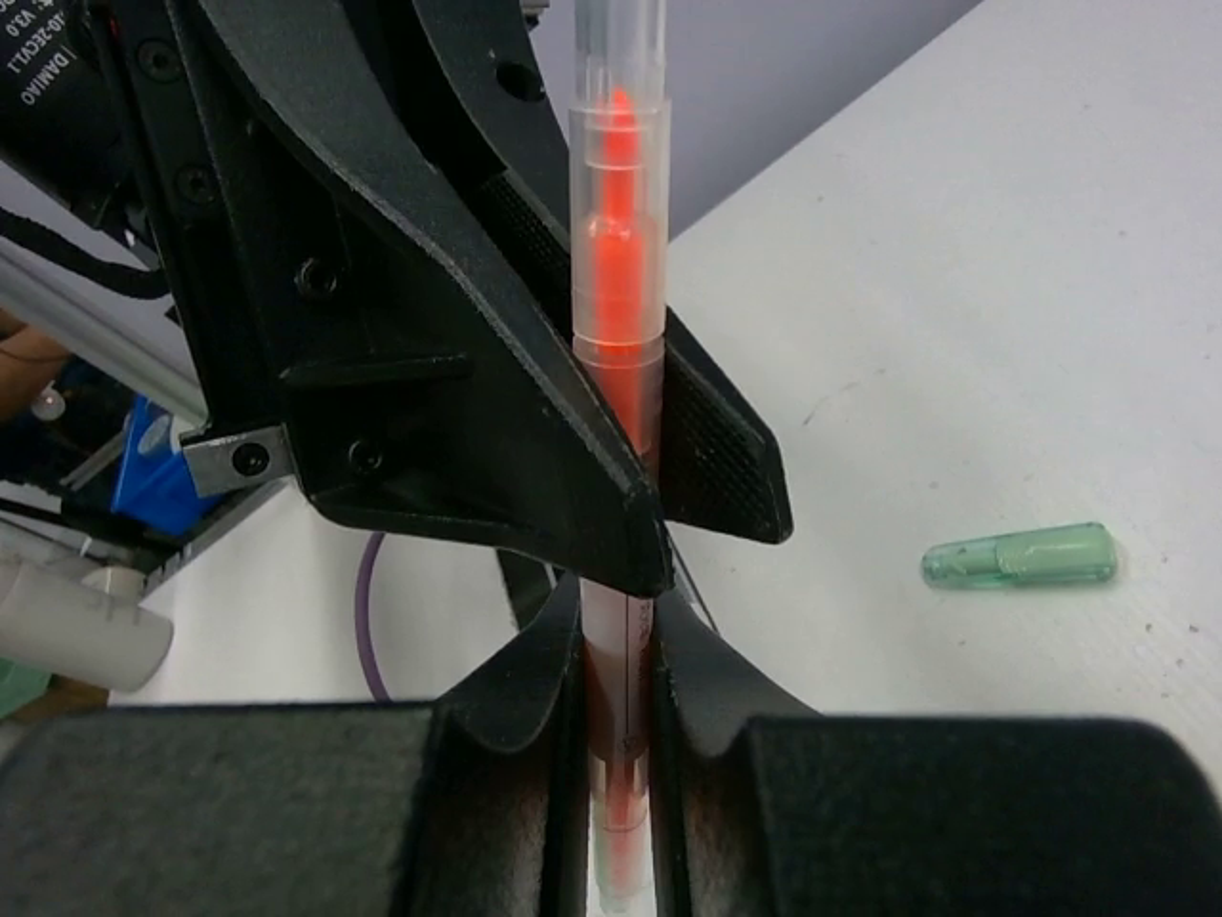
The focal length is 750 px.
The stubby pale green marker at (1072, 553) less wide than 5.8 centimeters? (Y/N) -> Y
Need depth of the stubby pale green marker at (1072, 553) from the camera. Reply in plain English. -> The distance from the camera to the stubby pale green marker at (1072, 553) is 34.6 centimeters.
